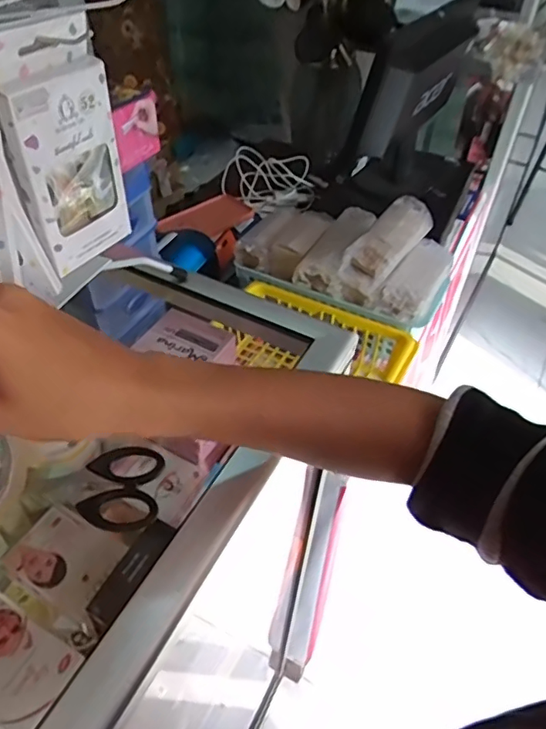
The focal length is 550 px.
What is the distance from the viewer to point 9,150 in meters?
0.303

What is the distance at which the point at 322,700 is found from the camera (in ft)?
3.906

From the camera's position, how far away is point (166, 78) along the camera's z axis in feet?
8.211

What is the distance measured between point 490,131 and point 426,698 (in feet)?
3.750

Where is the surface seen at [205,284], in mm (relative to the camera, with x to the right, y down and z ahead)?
(-62, -74, 502)

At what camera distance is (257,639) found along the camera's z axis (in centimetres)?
124.9

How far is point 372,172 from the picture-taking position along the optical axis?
100.2cm

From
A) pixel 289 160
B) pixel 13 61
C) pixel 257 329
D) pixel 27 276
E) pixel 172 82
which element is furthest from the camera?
pixel 172 82

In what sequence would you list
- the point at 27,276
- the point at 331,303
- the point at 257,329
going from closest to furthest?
the point at 27,276 < the point at 257,329 < the point at 331,303

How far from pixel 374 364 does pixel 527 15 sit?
39.29 inches

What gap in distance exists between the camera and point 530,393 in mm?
1817

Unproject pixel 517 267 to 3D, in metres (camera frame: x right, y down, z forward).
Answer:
(0.975, -0.388, 2.176)

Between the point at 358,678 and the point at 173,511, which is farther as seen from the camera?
the point at 358,678

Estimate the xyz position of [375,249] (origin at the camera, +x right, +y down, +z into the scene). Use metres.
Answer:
(0.127, -0.143, 0.679)

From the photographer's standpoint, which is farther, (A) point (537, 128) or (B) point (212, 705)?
(A) point (537, 128)

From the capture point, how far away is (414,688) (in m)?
1.153

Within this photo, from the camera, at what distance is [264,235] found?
2.753 feet

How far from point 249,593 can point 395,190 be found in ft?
3.143

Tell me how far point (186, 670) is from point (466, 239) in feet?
3.546

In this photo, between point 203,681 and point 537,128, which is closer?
point 203,681

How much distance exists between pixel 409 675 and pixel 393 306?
862mm

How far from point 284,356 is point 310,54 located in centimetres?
78.3

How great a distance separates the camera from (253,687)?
3.907 feet
